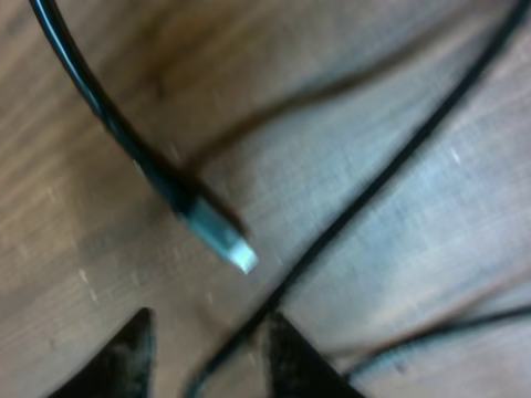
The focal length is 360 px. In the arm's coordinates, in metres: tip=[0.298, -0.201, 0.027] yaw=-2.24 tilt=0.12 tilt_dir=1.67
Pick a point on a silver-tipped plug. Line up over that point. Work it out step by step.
Silver-tipped plug: pixel (218, 232)
Spot straight below the gripper: (218, 248)
Offset right in the picture ≈ -0.001 m
Offset up in the picture ≈ 0.007 m
Picture right, in the arm's axes = (cos(yaw), sin(yaw)) = (cos(-2.24), sin(-2.24)) = (-0.620, -0.784)
Picture up, in the arm's axes = (-sin(yaw), cos(yaw)) = (0.784, -0.620)
Move = offset right * picture right + offset up * picture up = -0.001 * (-0.620, -0.784) + 0.007 * (0.784, -0.620) = (0.006, -0.004) m
Target = tip + move = (0.298, -0.201) + (0.006, -0.004) = (0.304, -0.205) m
Length of the move = sqrt(0.006^2 + (-0.004)^2) = 0.007 m
Already lined up (within 0.02 m)? 0.007 < 0.02, so yes
